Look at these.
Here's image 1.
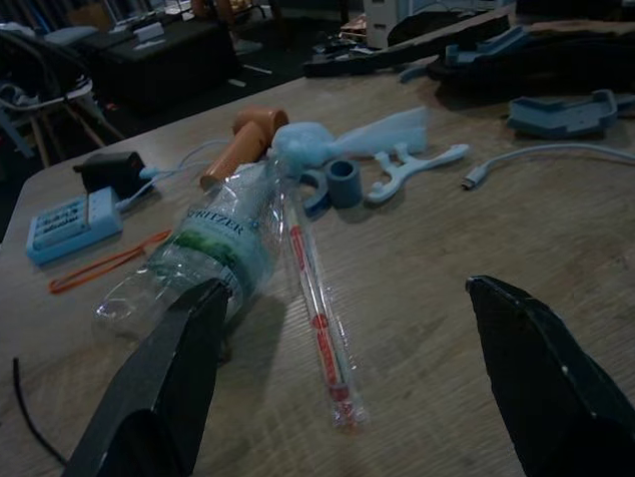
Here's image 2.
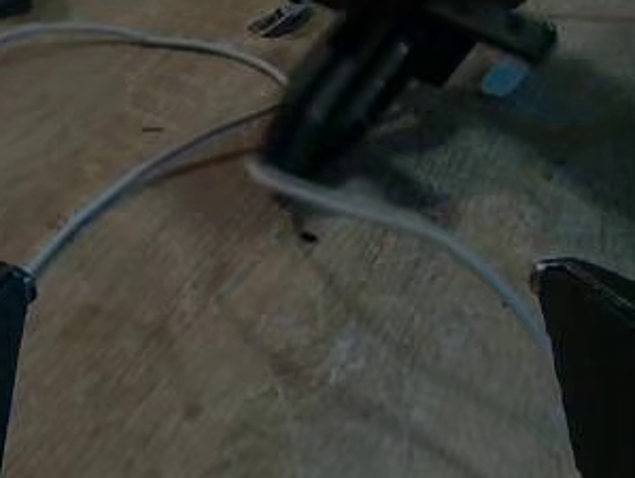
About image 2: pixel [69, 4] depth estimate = 39 centimetres
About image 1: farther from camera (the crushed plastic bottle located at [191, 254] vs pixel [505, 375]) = The crushed plastic bottle located at [191, 254]
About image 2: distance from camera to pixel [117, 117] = 34 centimetres
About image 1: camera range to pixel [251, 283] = 26 centimetres
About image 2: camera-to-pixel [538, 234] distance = 30 centimetres
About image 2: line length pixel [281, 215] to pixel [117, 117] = 8 centimetres
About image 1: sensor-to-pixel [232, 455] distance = 21 centimetres
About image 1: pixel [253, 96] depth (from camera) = 57 centimetres
